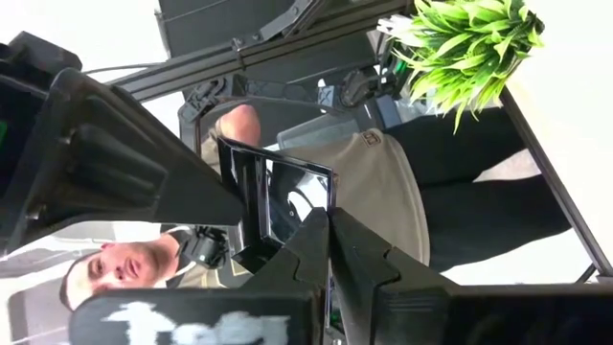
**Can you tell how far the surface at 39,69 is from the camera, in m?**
It's about 0.123 m away.

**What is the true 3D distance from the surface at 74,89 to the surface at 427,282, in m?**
Roughly 0.108 m in a straight line.

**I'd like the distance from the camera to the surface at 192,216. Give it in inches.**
Around 5.1 in.

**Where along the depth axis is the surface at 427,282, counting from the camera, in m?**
Roughly 0.059 m from the viewpoint.

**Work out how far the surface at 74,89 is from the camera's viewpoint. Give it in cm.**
The camera is 9.2 cm from the surface at 74,89.

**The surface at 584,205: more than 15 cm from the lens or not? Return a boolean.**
True

